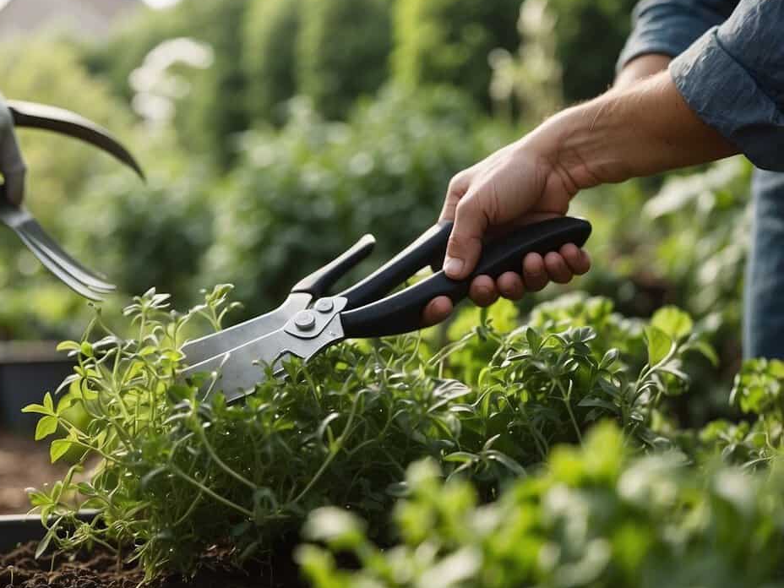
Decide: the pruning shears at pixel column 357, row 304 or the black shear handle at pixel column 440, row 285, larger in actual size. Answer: the pruning shears
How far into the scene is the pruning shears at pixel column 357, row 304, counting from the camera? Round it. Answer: 94 cm
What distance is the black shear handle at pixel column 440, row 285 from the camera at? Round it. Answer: 95 cm
